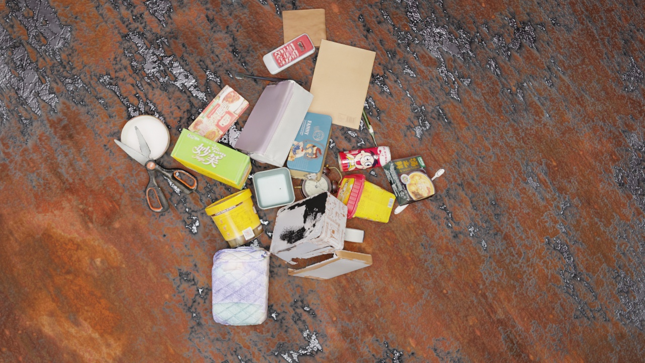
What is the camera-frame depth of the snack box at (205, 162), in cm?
108.9
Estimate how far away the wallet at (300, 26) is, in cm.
123.0
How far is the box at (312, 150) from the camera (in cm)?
116.6
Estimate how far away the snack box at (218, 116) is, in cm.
118.8
